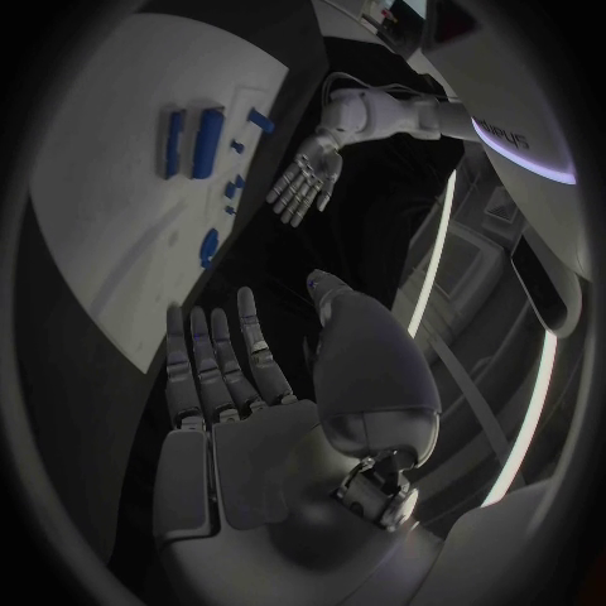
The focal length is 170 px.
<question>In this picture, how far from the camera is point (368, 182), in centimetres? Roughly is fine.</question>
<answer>About 97 centimetres from the camera.</answer>
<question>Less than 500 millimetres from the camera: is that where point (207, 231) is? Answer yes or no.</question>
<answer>Yes</answer>
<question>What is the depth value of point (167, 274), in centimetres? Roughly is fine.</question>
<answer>The camera is 23 centimetres from point (167, 274).</answer>
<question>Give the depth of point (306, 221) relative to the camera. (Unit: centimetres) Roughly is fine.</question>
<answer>Depth: 90 centimetres.</answer>
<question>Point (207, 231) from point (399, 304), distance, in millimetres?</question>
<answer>Approximately 3302 millimetres.</answer>
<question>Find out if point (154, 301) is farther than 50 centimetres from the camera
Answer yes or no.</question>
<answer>No</answer>
